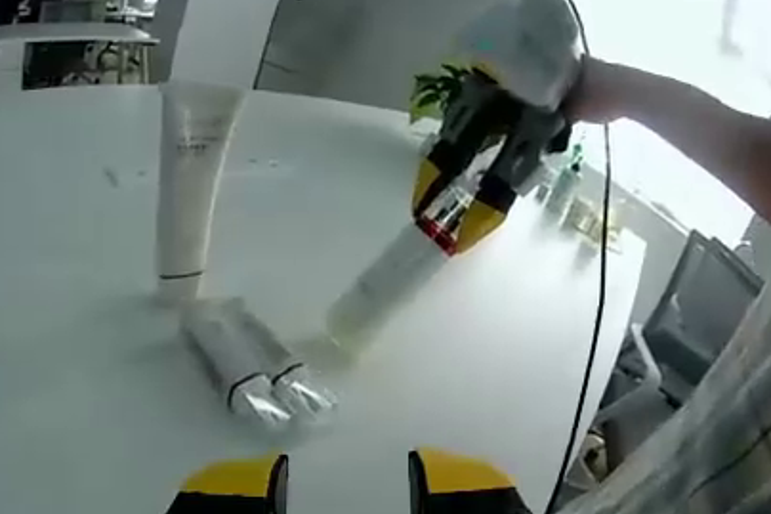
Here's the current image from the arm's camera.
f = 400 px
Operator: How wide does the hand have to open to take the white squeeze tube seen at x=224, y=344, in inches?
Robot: About 1.5 inches.
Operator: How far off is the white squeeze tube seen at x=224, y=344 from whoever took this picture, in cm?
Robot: About 27.9 centimetres.
